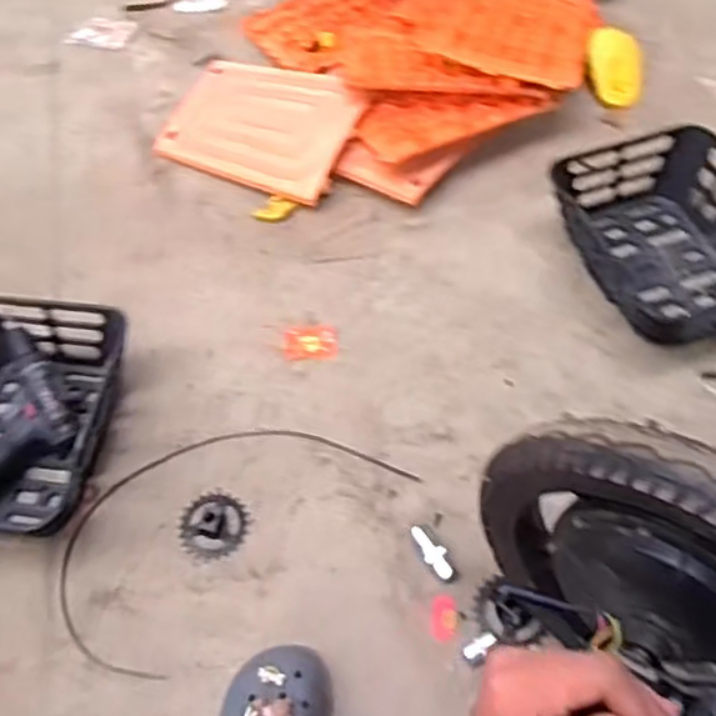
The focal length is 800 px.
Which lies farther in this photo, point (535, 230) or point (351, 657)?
point (535, 230)

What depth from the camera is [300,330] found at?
3.844 feet

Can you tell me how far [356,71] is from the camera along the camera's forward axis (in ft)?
4.517

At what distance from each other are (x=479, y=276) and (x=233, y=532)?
52.3 cm

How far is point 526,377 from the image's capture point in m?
1.131

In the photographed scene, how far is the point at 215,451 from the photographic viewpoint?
1063 millimetres

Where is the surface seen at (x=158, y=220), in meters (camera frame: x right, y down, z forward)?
(-0.336, -0.230, 1.320)

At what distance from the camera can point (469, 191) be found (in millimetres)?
1282

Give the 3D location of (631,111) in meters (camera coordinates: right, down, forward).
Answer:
(0.488, -0.443, 1.462)

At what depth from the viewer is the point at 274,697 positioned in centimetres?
84.3

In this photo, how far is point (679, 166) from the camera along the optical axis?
1261mm

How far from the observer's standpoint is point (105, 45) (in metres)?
1.577

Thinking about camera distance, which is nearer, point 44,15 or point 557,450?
point 557,450

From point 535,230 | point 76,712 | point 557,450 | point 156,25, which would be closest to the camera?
point 557,450

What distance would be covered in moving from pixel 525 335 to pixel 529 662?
2.728 ft

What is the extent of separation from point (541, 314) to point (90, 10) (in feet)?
4.033

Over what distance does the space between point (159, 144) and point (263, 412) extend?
0.581 m

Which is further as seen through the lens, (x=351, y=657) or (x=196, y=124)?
(x=196, y=124)

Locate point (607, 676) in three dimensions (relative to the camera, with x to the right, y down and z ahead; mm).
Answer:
(108, 139, 365)

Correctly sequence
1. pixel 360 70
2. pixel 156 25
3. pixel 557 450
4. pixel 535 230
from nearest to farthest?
pixel 557 450
pixel 535 230
pixel 360 70
pixel 156 25

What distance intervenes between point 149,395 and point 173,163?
474 mm

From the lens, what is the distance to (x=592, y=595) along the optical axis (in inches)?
29.45

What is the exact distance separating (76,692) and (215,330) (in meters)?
0.517
